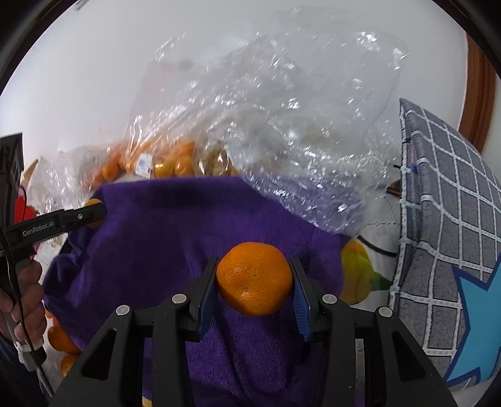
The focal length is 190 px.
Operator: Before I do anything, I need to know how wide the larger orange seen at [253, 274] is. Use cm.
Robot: Approximately 3.9 centimetres
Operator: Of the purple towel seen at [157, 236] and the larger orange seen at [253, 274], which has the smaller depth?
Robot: The larger orange
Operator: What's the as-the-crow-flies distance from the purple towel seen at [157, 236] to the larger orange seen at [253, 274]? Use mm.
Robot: Approximately 152 millimetres
